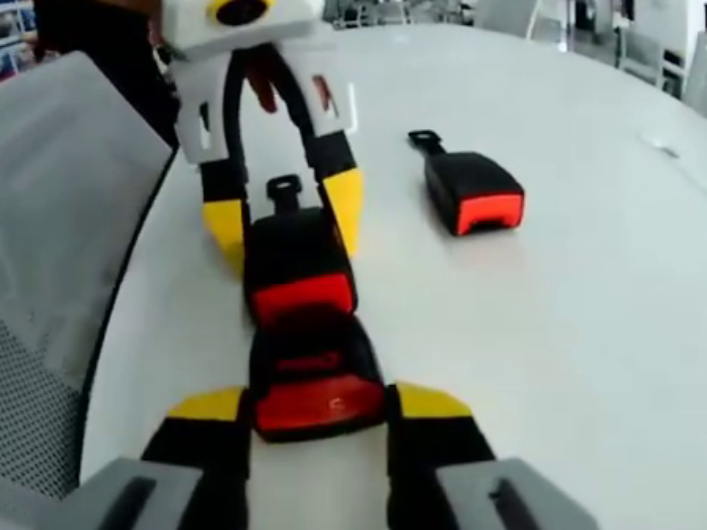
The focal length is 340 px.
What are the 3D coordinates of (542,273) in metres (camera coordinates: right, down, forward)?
(0.108, 0.006, 0.168)

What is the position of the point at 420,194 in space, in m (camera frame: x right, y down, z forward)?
(0.048, -0.049, 0.231)

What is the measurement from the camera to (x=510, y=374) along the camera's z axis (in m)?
0.130

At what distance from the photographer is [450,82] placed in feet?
1.464

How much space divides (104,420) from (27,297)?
95 mm

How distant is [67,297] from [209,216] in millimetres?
123

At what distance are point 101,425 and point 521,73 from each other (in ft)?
2.444

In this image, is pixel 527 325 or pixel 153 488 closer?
pixel 153 488

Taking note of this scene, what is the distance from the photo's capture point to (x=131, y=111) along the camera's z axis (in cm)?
29.9

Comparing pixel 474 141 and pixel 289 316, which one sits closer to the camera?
pixel 289 316

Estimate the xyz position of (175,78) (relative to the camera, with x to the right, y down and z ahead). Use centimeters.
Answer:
(-9.2, -10.0, 13.9)

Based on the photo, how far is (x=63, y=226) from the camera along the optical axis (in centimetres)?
17.6

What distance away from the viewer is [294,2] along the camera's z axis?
10.6 centimetres

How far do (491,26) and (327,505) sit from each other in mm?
1771

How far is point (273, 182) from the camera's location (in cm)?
25.4

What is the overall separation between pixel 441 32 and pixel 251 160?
3.828ft

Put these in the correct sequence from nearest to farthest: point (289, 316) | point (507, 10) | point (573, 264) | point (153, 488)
point (153, 488), point (289, 316), point (573, 264), point (507, 10)

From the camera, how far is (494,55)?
0.641 metres

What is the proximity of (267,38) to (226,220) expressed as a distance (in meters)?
0.098

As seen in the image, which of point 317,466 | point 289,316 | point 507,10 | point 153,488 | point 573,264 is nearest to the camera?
point 153,488

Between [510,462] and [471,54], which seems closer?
[510,462]

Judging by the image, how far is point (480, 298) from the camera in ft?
0.530

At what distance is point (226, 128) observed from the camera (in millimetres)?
156
